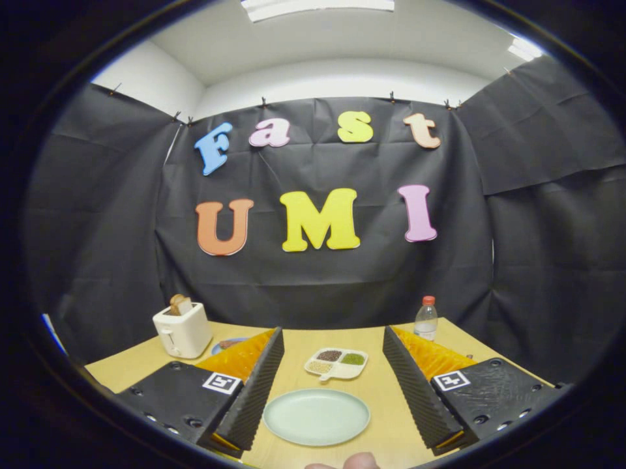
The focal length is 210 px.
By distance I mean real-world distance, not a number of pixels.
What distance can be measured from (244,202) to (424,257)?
2.961 ft

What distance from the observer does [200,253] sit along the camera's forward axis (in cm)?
94.9

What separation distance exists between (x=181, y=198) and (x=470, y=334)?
176.9 centimetres

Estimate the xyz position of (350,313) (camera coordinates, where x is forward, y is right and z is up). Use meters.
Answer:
(0.873, 0.161, -0.409)

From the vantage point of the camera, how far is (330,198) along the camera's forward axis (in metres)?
0.942

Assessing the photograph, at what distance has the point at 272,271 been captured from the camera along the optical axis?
924 millimetres

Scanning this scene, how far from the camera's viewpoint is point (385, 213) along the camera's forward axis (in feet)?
3.009

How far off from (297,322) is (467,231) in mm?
959

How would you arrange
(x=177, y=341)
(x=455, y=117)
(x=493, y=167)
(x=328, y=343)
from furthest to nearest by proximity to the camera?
(x=455, y=117)
(x=493, y=167)
(x=328, y=343)
(x=177, y=341)

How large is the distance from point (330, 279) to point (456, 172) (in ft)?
2.974

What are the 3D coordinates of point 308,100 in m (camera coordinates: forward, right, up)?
(0.978, -0.058, 0.889)

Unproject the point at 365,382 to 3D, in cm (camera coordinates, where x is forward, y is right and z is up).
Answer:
(38.2, 11.5, -42.2)

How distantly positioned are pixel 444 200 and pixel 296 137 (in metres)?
0.833

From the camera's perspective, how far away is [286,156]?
96.7 centimetres

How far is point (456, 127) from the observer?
0.875 meters

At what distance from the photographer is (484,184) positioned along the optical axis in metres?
0.807

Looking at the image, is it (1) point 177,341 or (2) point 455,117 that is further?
(2) point 455,117

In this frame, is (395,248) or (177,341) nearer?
(177,341)

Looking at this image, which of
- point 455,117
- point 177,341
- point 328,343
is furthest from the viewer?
point 455,117

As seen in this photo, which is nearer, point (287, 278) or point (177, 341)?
point (177, 341)

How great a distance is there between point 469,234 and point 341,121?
0.944 m

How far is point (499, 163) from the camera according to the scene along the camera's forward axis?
26.49 inches

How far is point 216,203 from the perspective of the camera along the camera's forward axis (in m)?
0.974
